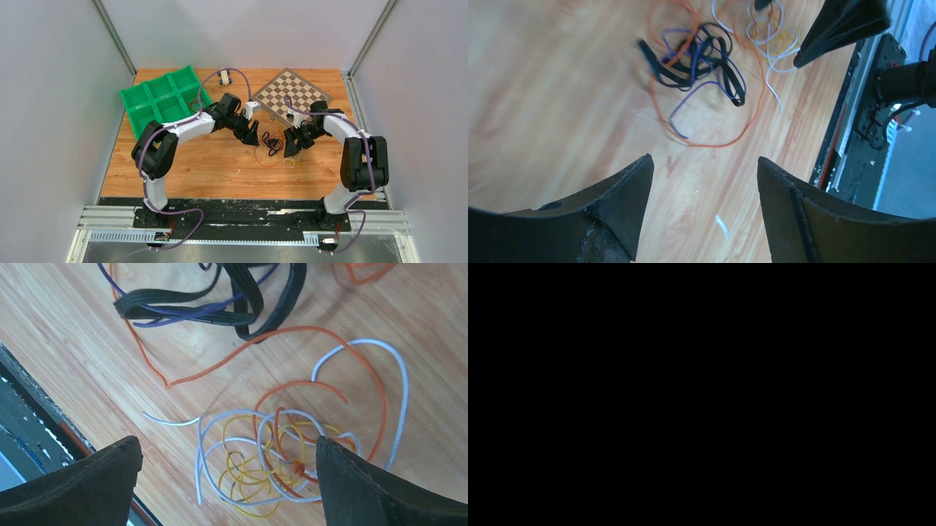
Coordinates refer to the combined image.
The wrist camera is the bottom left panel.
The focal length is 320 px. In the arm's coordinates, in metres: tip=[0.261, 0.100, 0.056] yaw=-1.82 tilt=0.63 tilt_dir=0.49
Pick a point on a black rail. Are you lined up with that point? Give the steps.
Black rail: pixel (13, 401)
Spot straight below the gripper: (264, 406)
Gap right in the image ≈ -0.286 m
Gap up in the image ≈ -0.052 m
Image right, in the arm's axes = (cos(yaw), sin(yaw)) = (cos(-1.82), sin(-1.82)) = (-0.247, -0.969)
Image up, in the arm's axes = (-sin(yaw), cos(yaw)) = (0.969, -0.247)
Move = gap right × image right + gap up × image up = -0.286 × (-0.247, -0.969) + (-0.052) × (0.969, -0.247) = (0.020, 0.290) m
New position = tip + move = (0.261, 0.100) + (0.020, 0.290) = (0.281, 0.390) m
Distance to move = √(0.020² + 0.290²) = 0.291 m
Lined up (within 0.02 m)? 0.291 ≥ 0.02, so no
